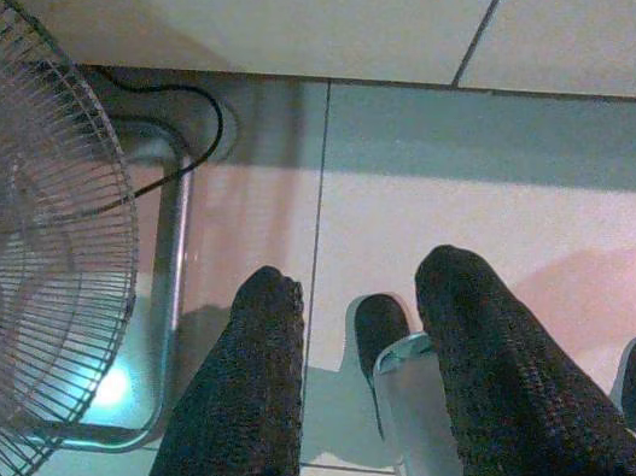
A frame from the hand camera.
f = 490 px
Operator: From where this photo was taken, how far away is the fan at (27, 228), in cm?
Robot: Approx. 40.0 cm.
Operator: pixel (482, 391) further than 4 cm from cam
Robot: Yes.
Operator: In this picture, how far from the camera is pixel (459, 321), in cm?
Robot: Approx. 7.9 cm.
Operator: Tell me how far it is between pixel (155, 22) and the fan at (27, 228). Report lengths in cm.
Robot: Approx. 23.9 cm.
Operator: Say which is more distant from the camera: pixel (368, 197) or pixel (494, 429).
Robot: Pixel (368, 197).
